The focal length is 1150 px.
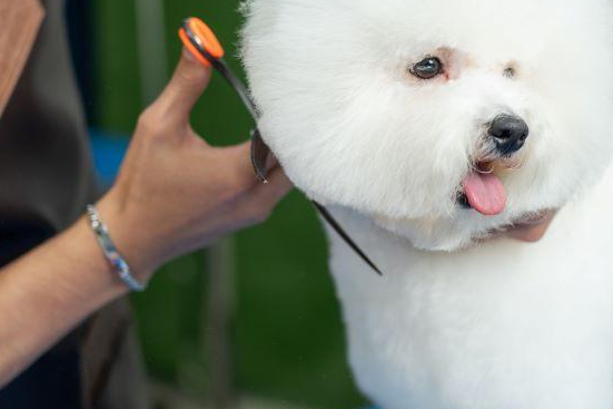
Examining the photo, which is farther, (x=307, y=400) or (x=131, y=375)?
(x=307, y=400)

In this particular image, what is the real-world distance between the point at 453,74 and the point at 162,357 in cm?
157

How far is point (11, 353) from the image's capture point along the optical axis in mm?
816

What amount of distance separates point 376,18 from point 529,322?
8.8 inches

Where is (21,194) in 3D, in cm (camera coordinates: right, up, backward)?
(-22, 1, -90)

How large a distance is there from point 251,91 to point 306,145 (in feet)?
0.17

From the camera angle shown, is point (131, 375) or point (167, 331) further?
point (167, 331)

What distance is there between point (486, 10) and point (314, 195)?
5.6 inches

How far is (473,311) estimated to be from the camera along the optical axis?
720 millimetres

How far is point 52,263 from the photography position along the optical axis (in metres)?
0.80

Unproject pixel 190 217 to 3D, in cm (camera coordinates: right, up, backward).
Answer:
(-8, -1, -77)

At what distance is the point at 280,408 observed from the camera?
2.41 m

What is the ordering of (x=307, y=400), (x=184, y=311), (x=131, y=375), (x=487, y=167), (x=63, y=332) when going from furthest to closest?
1. (x=184, y=311)
2. (x=307, y=400)
3. (x=131, y=375)
4. (x=63, y=332)
5. (x=487, y=167)

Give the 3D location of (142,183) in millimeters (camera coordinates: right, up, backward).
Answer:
(-106, 14, -765)

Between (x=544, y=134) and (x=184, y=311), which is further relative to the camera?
(x=184, y=311)

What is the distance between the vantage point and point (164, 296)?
2307 millimetres

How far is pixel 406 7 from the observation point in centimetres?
63

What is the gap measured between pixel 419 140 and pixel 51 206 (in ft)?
1.33

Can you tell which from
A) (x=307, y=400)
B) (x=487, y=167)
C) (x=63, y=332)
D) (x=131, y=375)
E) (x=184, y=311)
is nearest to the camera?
(x=487, y=167)

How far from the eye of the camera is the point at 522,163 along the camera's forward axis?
629 millimetres

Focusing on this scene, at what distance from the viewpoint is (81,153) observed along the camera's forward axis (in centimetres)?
98

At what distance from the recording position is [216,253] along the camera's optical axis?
6.48ft

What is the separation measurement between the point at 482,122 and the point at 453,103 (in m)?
0.02
